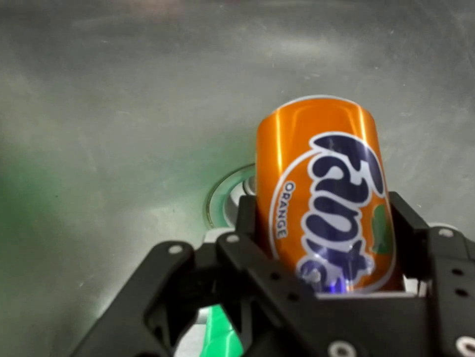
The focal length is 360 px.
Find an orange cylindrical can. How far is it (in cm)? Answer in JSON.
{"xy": [324, 211], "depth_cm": 12.9}
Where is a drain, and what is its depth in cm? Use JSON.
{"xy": [236, 185], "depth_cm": 28.1}
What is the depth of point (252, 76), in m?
0.210
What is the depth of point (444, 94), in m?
0.220
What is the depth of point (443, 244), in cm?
11.1
